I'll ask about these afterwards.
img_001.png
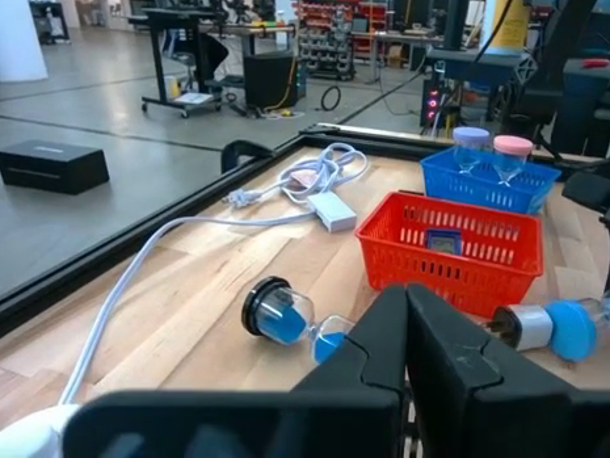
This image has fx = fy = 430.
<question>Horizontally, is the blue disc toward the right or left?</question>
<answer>Right</answer>
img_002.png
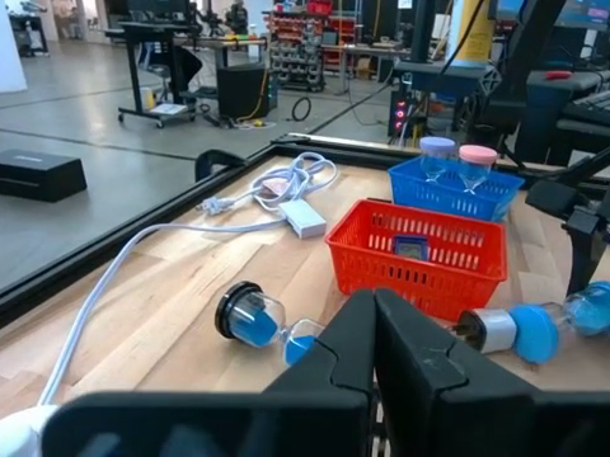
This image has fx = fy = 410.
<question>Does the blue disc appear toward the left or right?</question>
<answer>Right</answer>
